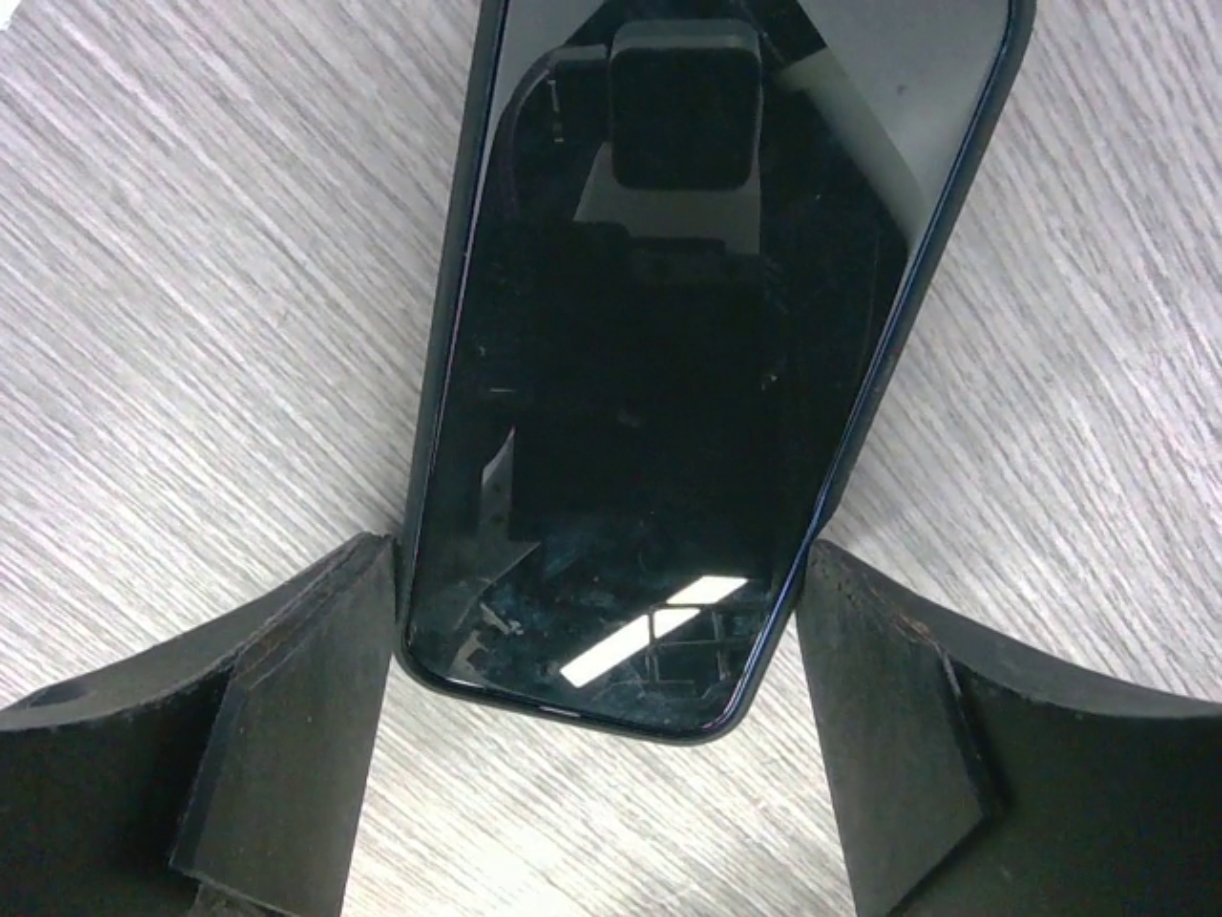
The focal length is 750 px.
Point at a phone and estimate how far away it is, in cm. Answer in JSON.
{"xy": [707, 201], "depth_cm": 10.9}
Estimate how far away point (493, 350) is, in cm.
12.0
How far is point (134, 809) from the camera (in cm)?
6.5
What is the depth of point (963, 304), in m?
0.13
